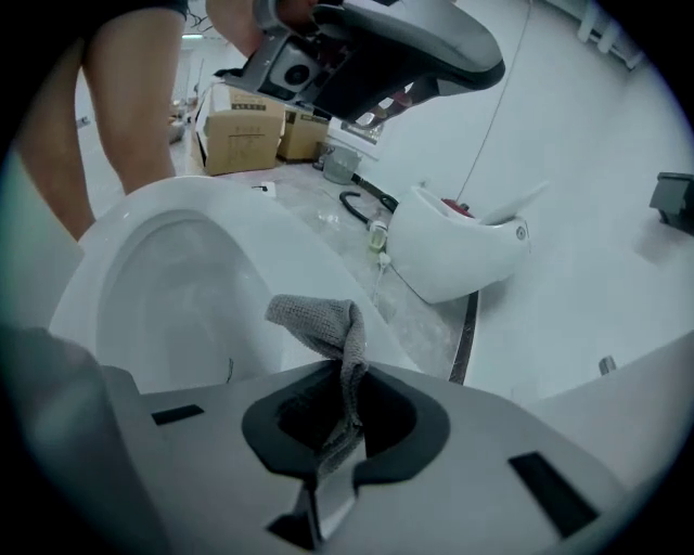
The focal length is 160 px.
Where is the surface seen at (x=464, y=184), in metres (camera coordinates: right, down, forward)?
(0.965, -0.800, 1.111)

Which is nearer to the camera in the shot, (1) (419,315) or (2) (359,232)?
(1) (419,315)

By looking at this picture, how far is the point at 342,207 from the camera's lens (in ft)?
4.03

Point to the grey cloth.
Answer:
(321, 319)

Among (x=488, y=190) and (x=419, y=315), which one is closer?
(x=419, y=315)

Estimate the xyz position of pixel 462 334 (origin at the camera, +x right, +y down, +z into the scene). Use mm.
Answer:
(676, 330, 854)

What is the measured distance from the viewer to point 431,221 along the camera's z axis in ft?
2.25

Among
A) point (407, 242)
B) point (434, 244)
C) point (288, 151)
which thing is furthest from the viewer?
point (288, 151)

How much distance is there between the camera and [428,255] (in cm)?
74.9

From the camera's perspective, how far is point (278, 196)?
3.328ft

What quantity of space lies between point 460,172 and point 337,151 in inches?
44.04

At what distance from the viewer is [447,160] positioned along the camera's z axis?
111.4 centimetres

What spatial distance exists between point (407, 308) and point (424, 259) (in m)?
0.27

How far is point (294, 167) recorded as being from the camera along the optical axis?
1.44m

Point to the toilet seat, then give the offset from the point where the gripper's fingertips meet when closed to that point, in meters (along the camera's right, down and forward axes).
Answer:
[271, 222], offset (-0.085, -0.119, 0.070)

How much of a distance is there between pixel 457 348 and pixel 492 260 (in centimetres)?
52.0

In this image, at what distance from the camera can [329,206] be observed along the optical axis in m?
1.17

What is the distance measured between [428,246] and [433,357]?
1.740 feet

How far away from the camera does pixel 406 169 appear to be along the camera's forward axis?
1.35 m
